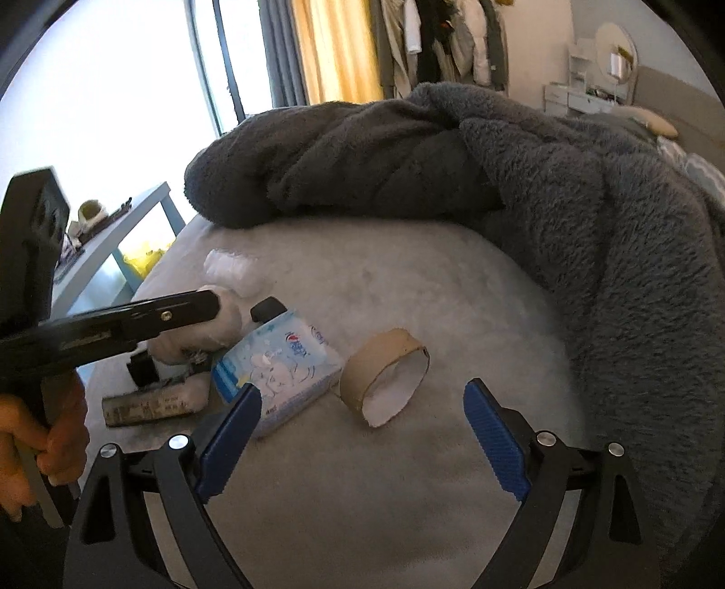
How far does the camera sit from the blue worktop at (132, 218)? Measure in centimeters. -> ~55.4 cm.
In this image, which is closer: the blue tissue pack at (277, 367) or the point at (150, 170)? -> The blue tissue pack at (277, 367).
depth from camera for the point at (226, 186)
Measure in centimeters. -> ~27.4 cm.
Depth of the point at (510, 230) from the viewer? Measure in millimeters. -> ~231 mm.
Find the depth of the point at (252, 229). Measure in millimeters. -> ~325 mm.
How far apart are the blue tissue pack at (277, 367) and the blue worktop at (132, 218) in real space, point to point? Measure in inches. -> ~30.5 in.
